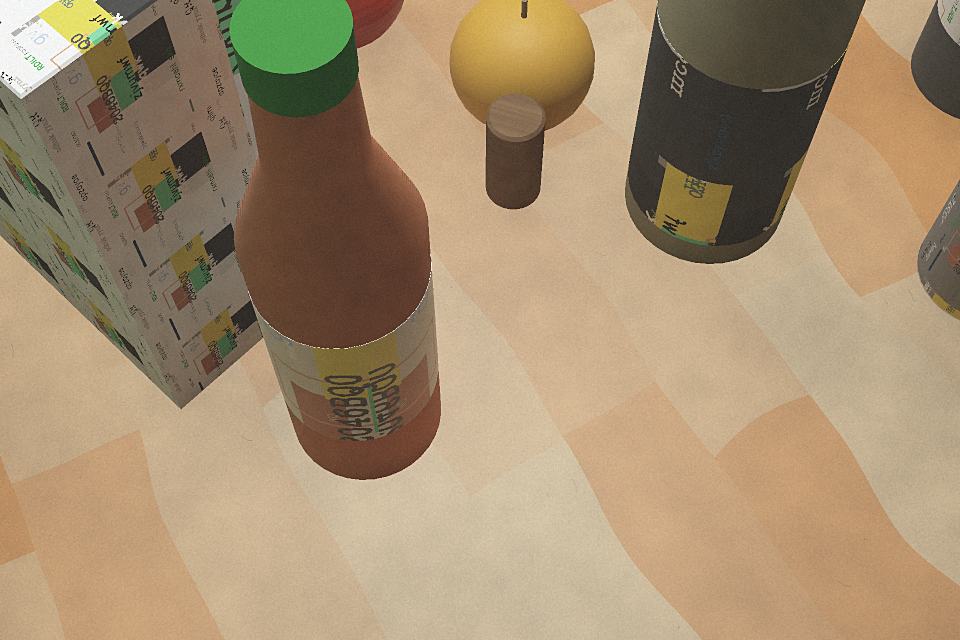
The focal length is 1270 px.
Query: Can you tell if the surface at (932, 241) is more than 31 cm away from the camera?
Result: Yes
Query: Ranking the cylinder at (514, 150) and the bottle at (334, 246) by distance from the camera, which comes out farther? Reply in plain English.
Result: The more distant is the cylinder.
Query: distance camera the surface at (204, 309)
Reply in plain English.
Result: 47.6 cm, roughly.
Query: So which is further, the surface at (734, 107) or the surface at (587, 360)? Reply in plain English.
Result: The surface at (587, 360), it's more distant.
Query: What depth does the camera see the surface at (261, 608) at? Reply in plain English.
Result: Looks like 47.5 cm.
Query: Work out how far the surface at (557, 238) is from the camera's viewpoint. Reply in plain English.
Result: Roughly 55.1 cm from the viewpoint.
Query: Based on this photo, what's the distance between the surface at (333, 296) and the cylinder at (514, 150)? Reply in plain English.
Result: About 16.8 cm apart.
